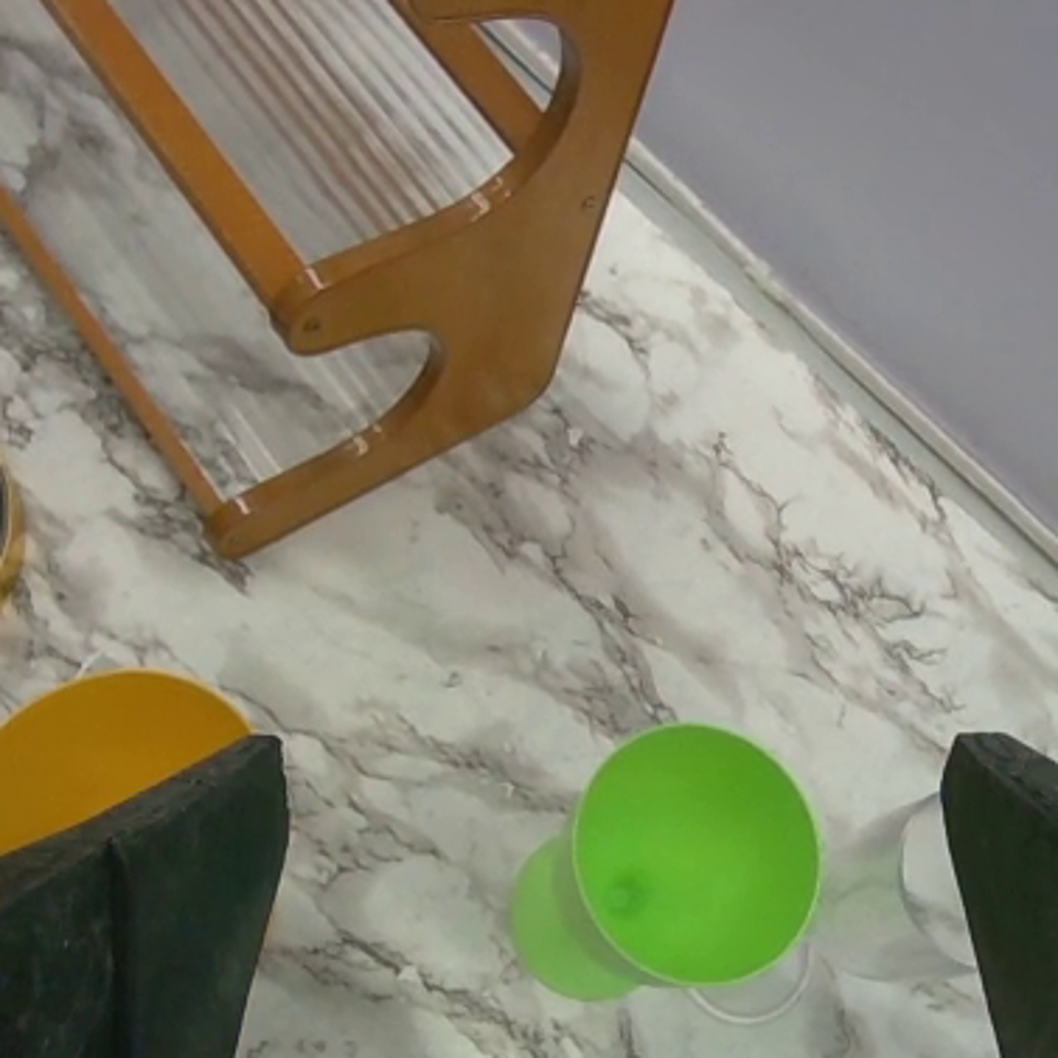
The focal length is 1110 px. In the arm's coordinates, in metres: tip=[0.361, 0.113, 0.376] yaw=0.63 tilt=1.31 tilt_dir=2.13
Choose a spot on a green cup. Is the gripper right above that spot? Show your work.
Green cup: pixel (677, 879)
Where the gripper would land: (410, 996)
Gap right in the image ~ 0.093 m
Gap up in the image ~ 0.039 m
Image right, in the arm's axes = (cos(yaw), sin(yaw)) = (cos(0.63), sin(0.63)) = (0.808, 0.589)
Image up, in the arm's axes = (-sin(yaw), cos(yaw)) = (-0.589, 0.808)
Move = gap right * image right + gap up * image up = 0.093 * (0.808, 0.589) + 0.039 * (-0.589, 0.808) = (0.052, 0.086) m
Target = tip + move = (0.361, 0.113) + (0.052, 0.086) = (0.413, 0.199) m
Length of the move = sqrt(0.052**2 + 0.086**2) = 0.100 m
Lined up (within 0.02 m)? 0.100 >= 0.02, so no
